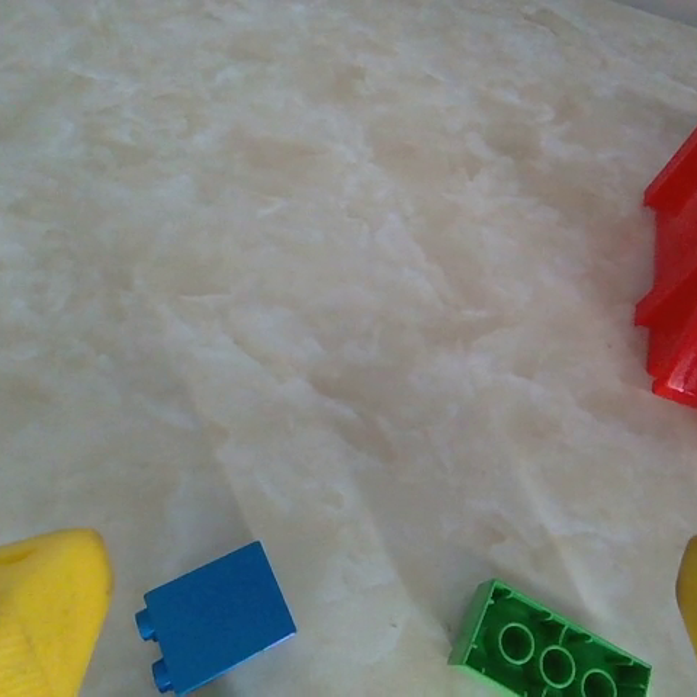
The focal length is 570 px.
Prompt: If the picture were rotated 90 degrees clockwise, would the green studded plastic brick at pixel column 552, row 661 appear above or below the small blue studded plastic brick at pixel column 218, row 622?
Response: below

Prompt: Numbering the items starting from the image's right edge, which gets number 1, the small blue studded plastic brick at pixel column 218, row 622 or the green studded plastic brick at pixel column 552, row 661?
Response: the green studded plastic brick

